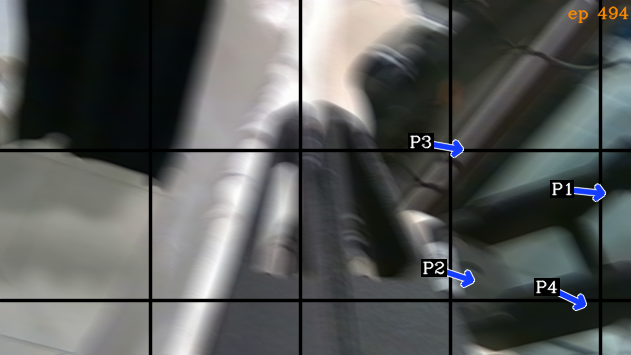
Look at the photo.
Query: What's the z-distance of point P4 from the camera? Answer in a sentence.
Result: The camera is separated from point P4 by 33.4 centimetres.
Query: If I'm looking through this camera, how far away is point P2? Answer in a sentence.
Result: The z-distance from the camera to point P2 is 38.2 centimetres.
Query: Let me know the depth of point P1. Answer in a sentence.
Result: The distance from the camera to point P1 is 36.6 centimetres.
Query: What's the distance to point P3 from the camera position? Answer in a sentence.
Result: The depth of point P3 is 165.4 centimetres.
